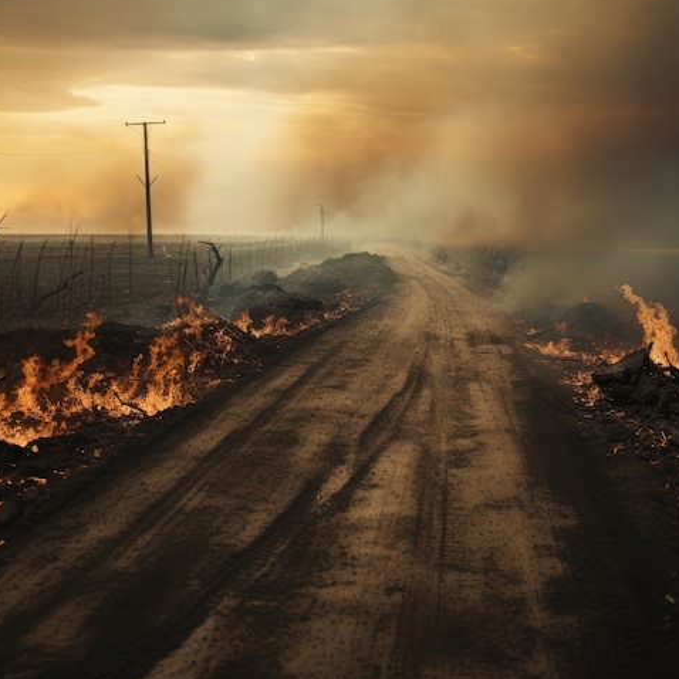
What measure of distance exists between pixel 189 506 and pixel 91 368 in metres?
8.05

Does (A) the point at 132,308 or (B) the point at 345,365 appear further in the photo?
(A) the point at 132,308

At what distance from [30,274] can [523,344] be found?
4312cm

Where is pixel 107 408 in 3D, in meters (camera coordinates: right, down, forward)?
(-4.18, 1.24, 13.37)

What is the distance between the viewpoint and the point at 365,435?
12209mm

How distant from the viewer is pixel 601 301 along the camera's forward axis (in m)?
40.3

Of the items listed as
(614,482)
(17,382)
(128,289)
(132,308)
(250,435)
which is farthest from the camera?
(128,289)

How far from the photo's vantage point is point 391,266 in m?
56.6

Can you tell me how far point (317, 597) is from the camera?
22.5ft

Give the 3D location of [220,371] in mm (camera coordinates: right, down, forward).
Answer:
(-2688, 725, 16955)

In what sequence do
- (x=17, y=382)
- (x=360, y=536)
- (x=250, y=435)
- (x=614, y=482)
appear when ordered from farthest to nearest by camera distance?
(x=17, y=382)
(x=250, y=435)
(x=614, y=482)
(x=360, y=536)

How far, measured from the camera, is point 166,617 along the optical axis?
6424 mm

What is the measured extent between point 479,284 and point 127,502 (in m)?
36.8

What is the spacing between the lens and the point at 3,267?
202ft

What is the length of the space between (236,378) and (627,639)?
37.1 ft

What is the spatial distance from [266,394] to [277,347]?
521 centimetres

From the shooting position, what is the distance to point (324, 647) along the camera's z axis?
6.01m

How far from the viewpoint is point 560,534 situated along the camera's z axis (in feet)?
27.4

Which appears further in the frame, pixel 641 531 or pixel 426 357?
pixel 426 357

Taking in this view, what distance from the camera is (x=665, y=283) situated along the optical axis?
53759mm

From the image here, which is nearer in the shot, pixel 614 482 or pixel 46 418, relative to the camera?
pixel 614 482

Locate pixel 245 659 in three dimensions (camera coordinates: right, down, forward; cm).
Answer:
(-73, 247, 580)

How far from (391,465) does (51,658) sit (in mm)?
5848
